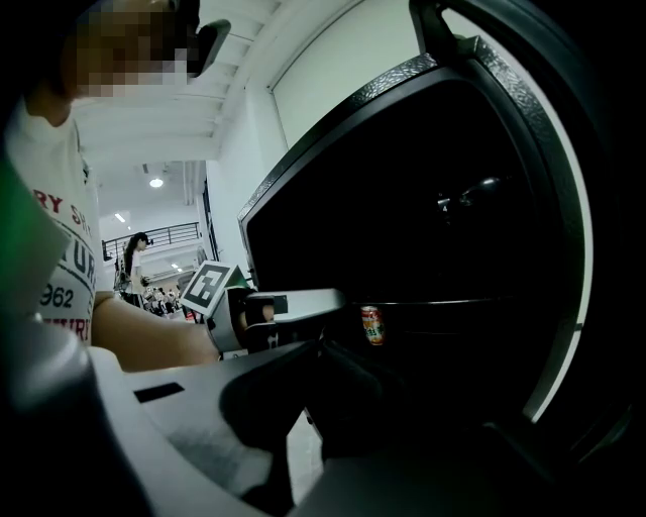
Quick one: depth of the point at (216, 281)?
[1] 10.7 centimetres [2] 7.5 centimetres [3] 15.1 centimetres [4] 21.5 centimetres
[3] 15.1 centimetres
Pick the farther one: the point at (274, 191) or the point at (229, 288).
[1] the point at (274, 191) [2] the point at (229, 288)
[1] the point at (274, 191)
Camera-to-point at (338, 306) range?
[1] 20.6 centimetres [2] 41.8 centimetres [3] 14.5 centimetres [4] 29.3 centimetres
[3] 14.5 centimetres
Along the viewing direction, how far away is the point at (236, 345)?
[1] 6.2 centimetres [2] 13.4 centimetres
[2] 13.4 centimetres
